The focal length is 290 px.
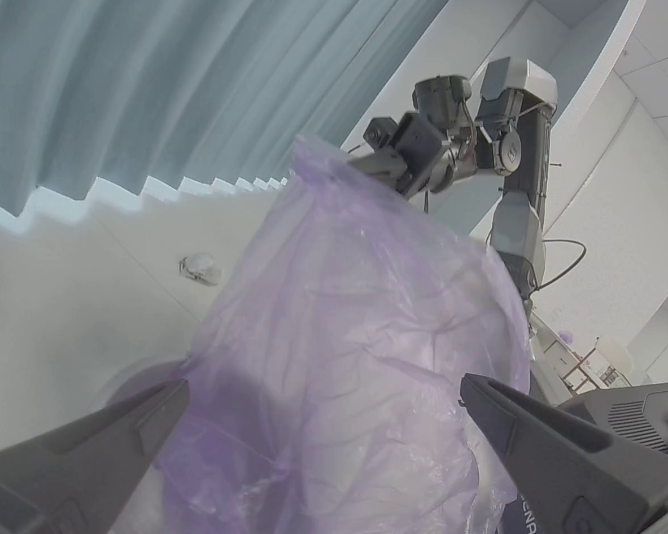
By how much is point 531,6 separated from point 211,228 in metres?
3.276

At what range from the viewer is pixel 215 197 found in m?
1.166

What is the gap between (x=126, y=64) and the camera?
1.401 ft

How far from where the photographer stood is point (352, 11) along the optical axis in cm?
97.6

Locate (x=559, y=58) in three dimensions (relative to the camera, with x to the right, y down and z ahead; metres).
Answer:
(2.058, -1.794, 1.838)

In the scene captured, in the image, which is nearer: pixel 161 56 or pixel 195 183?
pixel 161 56

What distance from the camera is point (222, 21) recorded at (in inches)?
21.78

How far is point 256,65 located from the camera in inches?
32.33

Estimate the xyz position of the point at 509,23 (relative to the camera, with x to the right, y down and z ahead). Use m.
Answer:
(1.635, -2.142, 1.878)

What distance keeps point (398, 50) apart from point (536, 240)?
2210 mm

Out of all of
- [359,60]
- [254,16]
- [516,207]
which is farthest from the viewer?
[359,60]

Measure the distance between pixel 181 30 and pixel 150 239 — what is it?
21.98 inches

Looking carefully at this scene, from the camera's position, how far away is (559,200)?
7.102ft

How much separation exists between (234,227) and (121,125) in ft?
1.818

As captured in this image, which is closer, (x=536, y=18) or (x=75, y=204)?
(x=75, y=204)

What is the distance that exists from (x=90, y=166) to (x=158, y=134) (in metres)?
0.214

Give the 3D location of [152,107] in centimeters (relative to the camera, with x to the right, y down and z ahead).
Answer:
(-47.9, -41.6, 62.1)

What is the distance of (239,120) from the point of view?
100.7cm

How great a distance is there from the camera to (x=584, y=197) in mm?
2092

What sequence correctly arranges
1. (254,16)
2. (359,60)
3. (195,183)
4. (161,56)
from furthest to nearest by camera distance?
(359,60) → (195,183) → (254,16) → (161,56)

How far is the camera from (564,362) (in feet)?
7.685

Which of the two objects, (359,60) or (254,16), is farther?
(359,60)

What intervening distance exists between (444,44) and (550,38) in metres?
1.057
